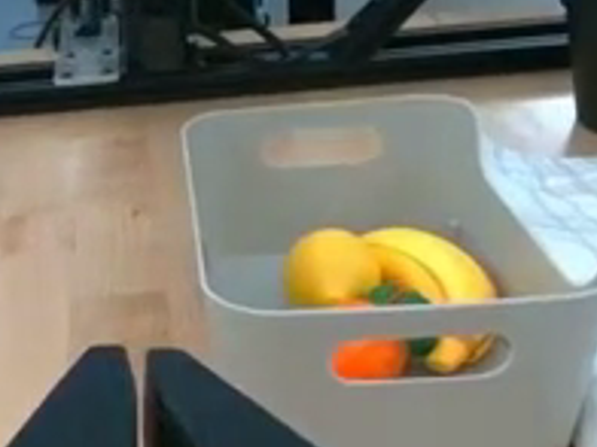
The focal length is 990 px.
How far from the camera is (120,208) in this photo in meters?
0.598

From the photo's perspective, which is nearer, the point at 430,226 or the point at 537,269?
the point at 537,269

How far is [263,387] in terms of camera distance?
1.134 ft

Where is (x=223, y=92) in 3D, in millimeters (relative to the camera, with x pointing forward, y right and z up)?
(766, -59, 100)

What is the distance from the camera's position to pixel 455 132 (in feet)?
1.668

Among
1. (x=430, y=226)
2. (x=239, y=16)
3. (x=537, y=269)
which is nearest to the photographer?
(x=537, y=269)

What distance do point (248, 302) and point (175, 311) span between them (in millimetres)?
36

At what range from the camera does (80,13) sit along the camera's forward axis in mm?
844

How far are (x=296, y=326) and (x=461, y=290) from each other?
128 millimetres

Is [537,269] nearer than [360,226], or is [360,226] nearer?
[537,269]

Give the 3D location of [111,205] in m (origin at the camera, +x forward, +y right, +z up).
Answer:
(0.598, -0.115, 0.011)

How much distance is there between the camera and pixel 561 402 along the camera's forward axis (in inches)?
14.65

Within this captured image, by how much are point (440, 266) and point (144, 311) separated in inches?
5.56

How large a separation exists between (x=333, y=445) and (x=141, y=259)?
210mm

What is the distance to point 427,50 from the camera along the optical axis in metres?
0.800

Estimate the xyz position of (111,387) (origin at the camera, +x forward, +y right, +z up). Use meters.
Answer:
(0.093, -0.018, -0.016)

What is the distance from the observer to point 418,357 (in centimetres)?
37.4

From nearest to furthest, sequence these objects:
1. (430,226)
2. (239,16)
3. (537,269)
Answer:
(537,269) < (430,226) < (239,16)

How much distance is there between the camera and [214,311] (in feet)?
1.119

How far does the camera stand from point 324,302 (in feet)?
1.461

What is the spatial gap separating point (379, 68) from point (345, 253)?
354mm

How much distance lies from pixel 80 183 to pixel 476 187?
25.4cm
